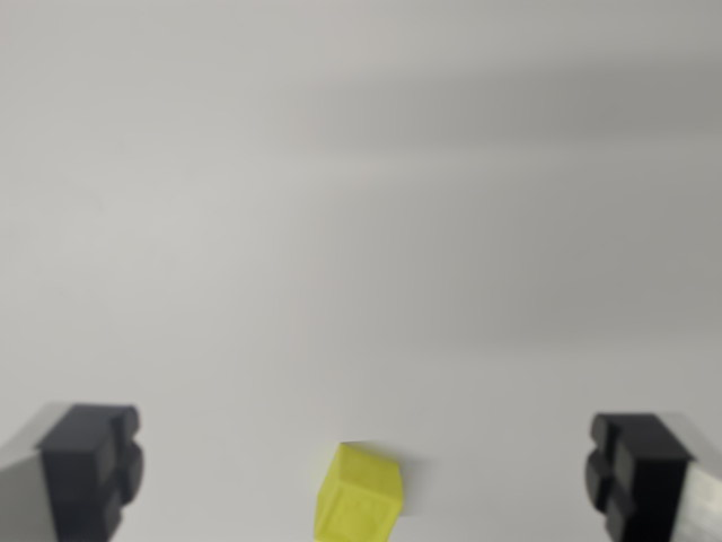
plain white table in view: true
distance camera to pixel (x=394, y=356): 46.5 cm
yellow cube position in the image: (x=359, y=497)
